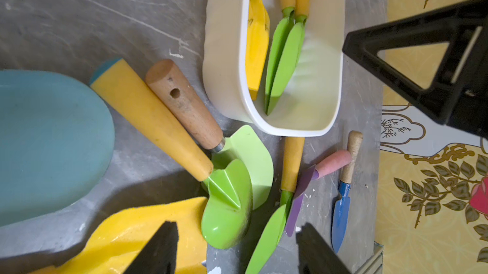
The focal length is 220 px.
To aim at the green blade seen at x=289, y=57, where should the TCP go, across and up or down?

62 millimeters right, 28 millimeters up

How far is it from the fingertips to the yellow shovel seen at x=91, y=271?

108 millimeters

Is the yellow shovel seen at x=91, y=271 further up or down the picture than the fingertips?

down

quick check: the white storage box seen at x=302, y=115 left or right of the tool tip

right

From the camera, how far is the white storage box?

261 millimeters

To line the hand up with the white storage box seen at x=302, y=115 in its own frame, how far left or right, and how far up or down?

84 millimeters right, 35 millimeters down

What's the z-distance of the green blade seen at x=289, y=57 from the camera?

237 millimeters

